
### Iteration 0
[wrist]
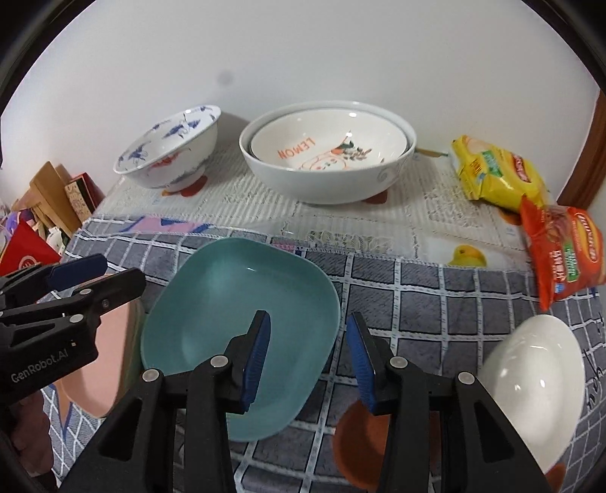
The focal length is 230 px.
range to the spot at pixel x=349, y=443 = 11 cm
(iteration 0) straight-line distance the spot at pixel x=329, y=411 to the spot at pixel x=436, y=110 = 39 cm

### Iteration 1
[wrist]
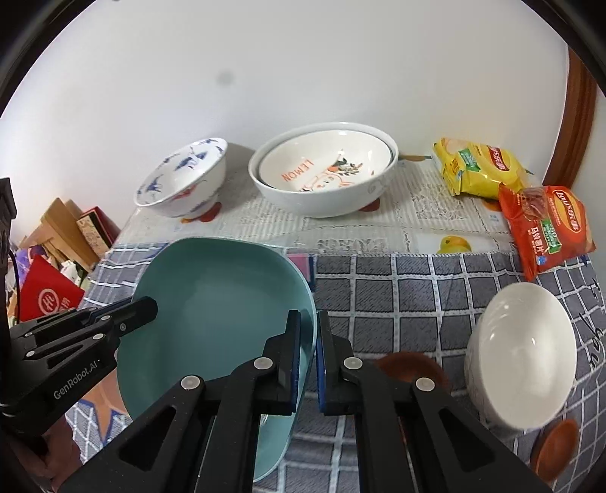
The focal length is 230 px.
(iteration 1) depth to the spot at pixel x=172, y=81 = 27 cm

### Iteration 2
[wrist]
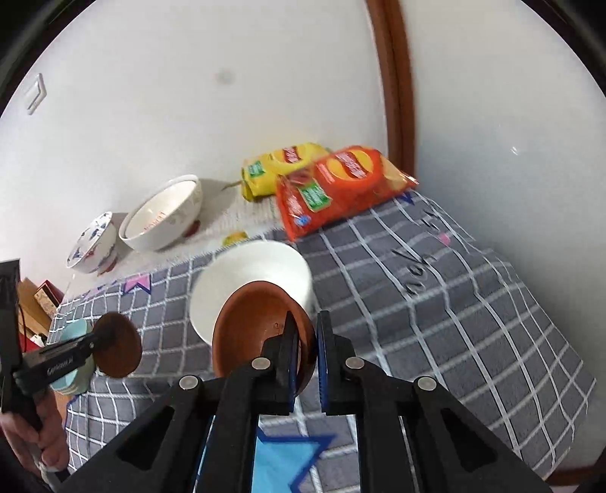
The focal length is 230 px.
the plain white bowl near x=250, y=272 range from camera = 25 cm
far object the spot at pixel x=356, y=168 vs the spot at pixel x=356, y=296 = the spot at pixel x=356, y=168
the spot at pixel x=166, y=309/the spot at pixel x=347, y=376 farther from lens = the spot at pixel x=166, y=309
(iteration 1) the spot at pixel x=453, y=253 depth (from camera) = 22 cm
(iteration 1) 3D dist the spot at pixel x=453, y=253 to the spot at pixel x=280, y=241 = 20 cm
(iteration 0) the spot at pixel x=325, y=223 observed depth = 22 cm
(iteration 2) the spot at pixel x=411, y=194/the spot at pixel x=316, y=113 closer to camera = the spot at pixel x=411, y=194
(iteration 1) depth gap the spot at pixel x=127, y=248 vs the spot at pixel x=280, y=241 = 7 cm
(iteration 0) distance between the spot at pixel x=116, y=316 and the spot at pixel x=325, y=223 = 22 cm
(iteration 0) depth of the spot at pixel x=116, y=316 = 15 cm
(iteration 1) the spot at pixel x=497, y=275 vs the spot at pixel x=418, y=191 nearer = the spot at pixel x=497, y=275
